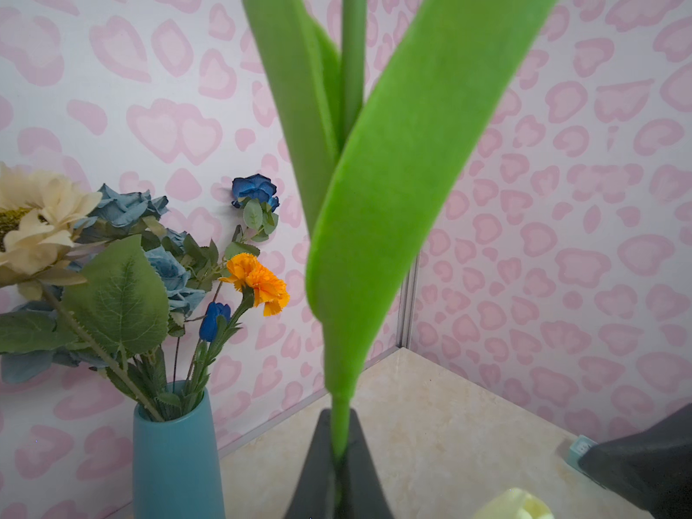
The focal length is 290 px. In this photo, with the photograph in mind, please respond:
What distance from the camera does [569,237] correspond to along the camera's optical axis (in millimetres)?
629

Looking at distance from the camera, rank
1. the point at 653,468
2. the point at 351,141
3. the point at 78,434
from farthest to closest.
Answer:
the point at 78,434 → the point at 653,468 → the point at 351,141

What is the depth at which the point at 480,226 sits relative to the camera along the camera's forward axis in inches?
29.32

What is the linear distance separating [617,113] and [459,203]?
1.055 ft

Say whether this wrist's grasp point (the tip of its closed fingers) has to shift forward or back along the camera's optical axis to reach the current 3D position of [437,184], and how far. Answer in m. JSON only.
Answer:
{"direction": "back", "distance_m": 0.035}

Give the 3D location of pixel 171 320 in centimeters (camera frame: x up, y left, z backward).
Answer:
(-5.2, 16.0, -25.9)

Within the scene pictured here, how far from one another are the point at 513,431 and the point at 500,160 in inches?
21.81

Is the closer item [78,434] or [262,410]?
[78,434]

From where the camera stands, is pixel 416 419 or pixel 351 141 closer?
pixel 351 141

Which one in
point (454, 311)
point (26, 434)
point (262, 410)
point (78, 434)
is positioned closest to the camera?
point (26, 434)

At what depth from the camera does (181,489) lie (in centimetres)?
29.9

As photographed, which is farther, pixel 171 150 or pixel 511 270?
pixel 511 270

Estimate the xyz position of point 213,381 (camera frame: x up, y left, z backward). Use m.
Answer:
(-0.200, 0.232, -0.500)

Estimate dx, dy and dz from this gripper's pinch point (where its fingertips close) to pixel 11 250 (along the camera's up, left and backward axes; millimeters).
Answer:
(55, 145, -29)

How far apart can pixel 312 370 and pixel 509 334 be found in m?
0.490

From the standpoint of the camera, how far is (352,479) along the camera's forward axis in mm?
65

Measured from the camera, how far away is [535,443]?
580 mm

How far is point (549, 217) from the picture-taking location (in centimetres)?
64.7

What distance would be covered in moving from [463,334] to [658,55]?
24.92 inches

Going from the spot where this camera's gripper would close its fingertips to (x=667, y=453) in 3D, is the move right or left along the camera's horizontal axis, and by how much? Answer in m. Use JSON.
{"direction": "right", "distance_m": 0.164}

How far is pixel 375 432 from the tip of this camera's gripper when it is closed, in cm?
55.1

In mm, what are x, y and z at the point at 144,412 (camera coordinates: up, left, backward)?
(-153, 215, -301)

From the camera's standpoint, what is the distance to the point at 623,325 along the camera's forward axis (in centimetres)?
59.1

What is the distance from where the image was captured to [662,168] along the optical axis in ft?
1.732

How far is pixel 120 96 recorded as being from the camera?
347 mm

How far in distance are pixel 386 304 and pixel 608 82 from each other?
2.476ft

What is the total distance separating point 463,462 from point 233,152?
2.094 feet
